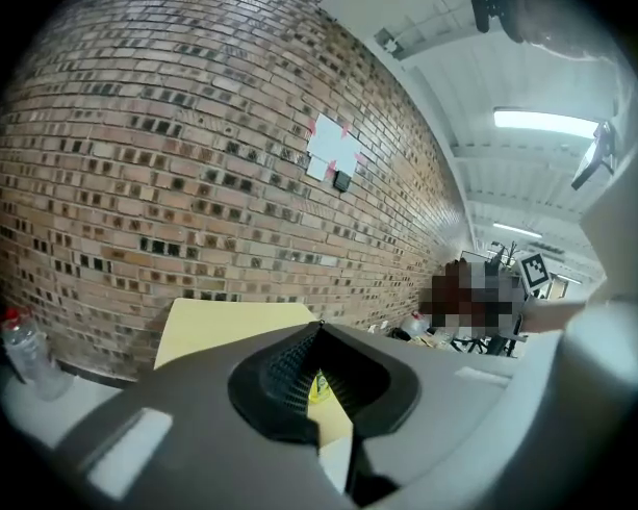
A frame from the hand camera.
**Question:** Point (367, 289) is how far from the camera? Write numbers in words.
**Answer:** One thousand one hundred sixty-seven millimetres.

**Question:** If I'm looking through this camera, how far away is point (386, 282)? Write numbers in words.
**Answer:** One thousand two hundred ninety-seven millimetres.

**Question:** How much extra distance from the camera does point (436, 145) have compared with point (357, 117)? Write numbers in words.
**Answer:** Five hundred forty-seven millimetres.

